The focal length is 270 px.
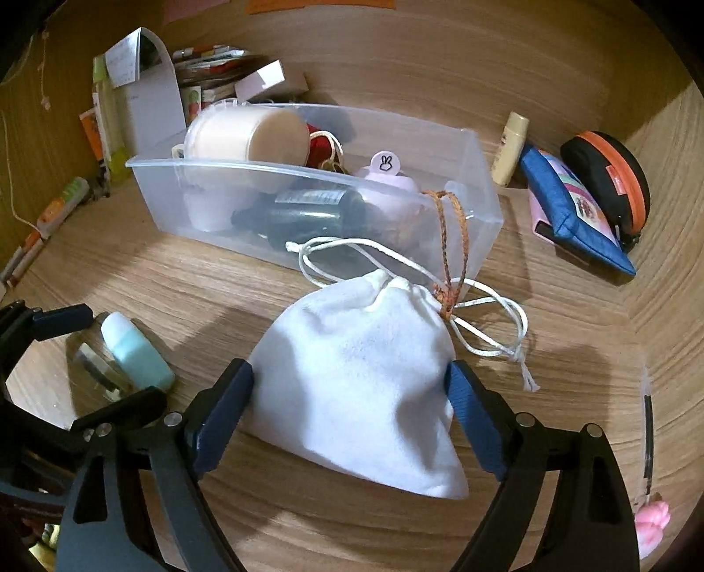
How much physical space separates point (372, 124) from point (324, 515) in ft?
0.937

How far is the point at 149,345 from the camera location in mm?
121

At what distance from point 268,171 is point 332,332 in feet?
0.266

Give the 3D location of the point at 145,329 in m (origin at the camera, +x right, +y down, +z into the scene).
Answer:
(-0.128, 0.023, 0.137)

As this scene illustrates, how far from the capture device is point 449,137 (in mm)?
203

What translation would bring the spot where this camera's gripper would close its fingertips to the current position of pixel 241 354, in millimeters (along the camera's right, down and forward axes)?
(-57, -4, 5)

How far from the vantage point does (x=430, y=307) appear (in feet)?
0.379

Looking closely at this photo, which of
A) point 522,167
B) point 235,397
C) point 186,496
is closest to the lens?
point 186,496

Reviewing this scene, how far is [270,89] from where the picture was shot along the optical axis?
249 millimetres

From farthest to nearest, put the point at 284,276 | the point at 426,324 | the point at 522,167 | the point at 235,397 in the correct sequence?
1. the point at 522,167
2. the point at 284,276
3. the point at 426,324
4. the point at 235,397

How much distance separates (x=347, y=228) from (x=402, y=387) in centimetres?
7.9

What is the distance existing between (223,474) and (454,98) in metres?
0.423

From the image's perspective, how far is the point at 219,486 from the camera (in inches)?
3.51

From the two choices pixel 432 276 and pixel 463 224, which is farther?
pixel 432 276

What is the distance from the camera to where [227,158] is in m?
0.125

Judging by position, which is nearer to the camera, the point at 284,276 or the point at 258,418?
the point at 258,418

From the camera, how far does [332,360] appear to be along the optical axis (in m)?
0.096

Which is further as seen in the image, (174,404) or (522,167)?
(522,167)

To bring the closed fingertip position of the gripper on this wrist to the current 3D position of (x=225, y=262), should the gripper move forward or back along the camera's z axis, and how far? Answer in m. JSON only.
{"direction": "forward", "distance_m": 0.049}

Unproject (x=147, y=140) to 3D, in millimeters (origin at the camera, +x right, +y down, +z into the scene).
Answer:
(-287, -219, 264)

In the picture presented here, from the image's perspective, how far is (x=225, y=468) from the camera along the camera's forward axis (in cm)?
9.5

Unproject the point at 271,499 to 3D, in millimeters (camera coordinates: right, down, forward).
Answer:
(-33, 89, 89)

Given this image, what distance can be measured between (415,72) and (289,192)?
0.289m

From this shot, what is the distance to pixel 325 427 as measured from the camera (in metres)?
0.087

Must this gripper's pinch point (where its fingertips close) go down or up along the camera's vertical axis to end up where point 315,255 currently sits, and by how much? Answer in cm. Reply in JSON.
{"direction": "up", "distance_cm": 5.8}

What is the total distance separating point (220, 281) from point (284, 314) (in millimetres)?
81

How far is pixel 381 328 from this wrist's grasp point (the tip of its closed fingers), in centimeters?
3.7
